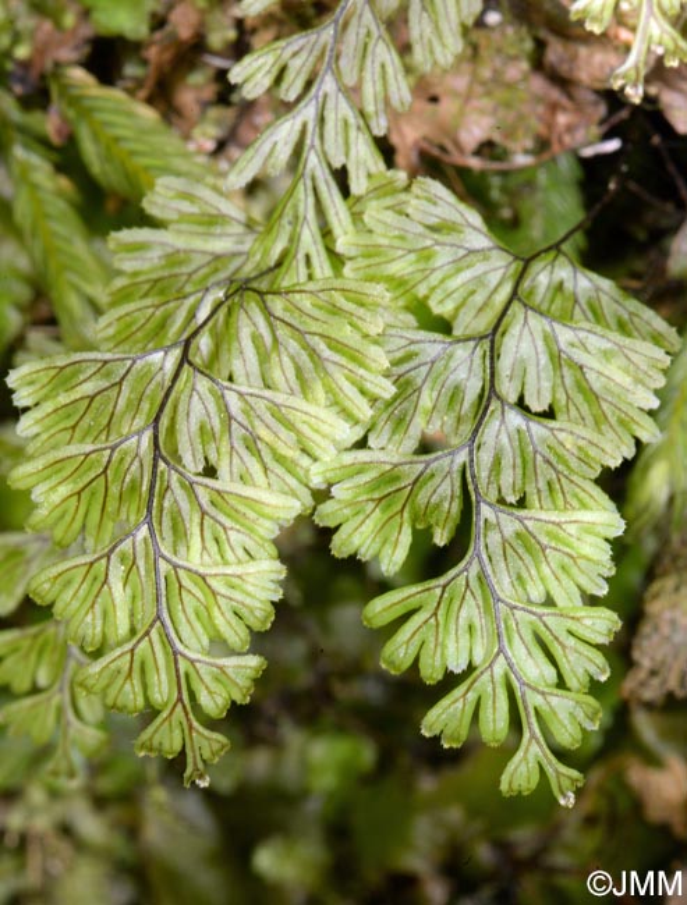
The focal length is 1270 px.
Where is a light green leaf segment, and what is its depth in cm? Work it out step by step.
Location: (495, 464)
Opposite edges: (474, 213), (516, 790)
Apparent span = sqrt((516 - 474)^2 + (790 - 213)^2) = 579 px
Actual span: about 4.4 cm
Depth = focal length * actual span / apparent span = 1270 * 4.4 / 579 = 9.7 cm
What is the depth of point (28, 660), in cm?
11.6
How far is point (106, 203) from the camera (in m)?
0.136
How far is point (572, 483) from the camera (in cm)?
9.6
